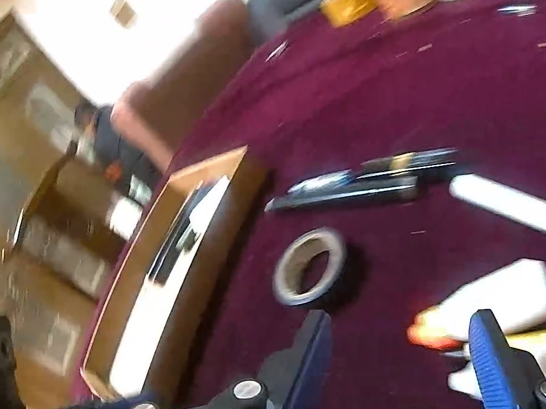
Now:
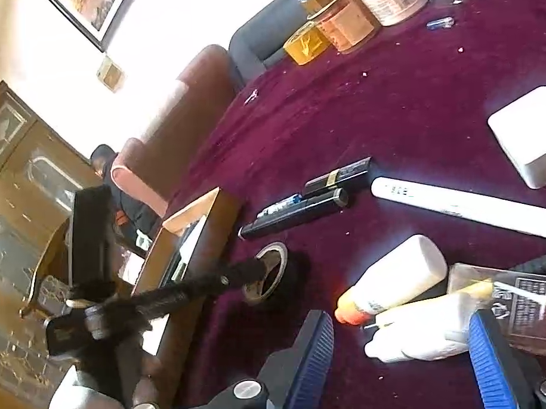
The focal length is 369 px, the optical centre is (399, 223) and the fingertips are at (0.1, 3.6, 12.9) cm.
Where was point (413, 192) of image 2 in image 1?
[505, 200]
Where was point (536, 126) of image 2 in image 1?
out of view
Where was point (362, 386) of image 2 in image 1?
out of view
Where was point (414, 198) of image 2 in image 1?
[506, 208]
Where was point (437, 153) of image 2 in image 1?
[524, 157]
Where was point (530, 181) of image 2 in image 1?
out of view
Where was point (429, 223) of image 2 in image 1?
[526, 240]
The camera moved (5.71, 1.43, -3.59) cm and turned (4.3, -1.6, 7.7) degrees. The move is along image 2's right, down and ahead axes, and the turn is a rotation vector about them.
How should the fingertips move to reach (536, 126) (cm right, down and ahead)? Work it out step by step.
Same point in image 1: out of view, so can't triangulate
Depth ≈ 18.8 cm
Right of the camera ≈ 7.5 cm
Down from the camera ≈ -5.4 cm
From the fingertips = (right, down, depth) - fingertips = (7.5, -5.4, 18.8) - (0.1, 3.6, 12.9) = (7.4, -9.0, 5.9) cm
Would the fingertips close on that exact spot? no
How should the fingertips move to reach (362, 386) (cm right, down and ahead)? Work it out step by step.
Same point in image 1: out of view, so can't triangulate
Depth ≈ 18.9 cm
Right of the camera ≈ -2.0 cm
Down from the camera ≈ 9.0 cm
From the fingertips = (right, down, depth) - fingertips = (-2.0, 9.0, 18.9) - (0.1, 3.6, 12.9) = (-2.1, 5.4, 6.0) cm
Would the fingertips close on that exact spot? no
